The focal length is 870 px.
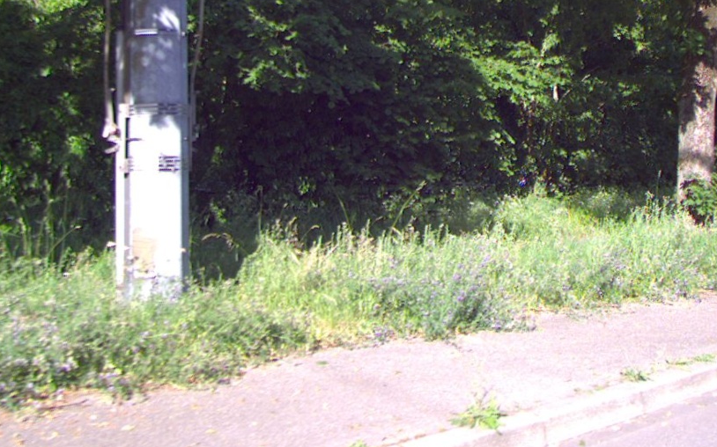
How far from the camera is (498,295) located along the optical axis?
7.66 m

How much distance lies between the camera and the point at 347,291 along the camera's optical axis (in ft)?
23.0

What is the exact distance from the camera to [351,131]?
618 inches

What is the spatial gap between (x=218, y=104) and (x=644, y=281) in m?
6.70

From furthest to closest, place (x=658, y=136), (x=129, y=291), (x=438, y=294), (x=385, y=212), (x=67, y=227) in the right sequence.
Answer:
(x=658, y=136), (x=385, y=212), (x=67, y=227), (x=438, y=294), (x=129, y=291)

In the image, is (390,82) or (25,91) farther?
(390,82)

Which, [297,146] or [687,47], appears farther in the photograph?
[297,146]

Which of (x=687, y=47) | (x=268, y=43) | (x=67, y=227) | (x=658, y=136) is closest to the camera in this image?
(x=67, y=227)

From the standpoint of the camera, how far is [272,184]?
1326 cm

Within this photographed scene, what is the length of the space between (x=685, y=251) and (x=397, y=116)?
18.0ft

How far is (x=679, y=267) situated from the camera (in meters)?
9.24

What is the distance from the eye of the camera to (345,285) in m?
7.32

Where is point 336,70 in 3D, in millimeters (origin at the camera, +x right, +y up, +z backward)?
(-314, 2052, -12068)

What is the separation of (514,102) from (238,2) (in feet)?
30.9

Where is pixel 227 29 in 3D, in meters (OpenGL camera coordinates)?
(-1.73, 2.46, -11.36)

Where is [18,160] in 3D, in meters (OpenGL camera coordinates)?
(-4.48, 0.80, -11.37)

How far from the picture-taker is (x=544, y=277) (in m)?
8.38

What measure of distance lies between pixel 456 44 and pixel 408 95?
9.71ft

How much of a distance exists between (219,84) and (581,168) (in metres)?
8.16

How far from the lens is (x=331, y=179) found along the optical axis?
1395cm

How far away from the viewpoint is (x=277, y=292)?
7.29m

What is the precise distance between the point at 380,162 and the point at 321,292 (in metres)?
7.64

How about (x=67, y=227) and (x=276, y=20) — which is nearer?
(x=67, y=227)
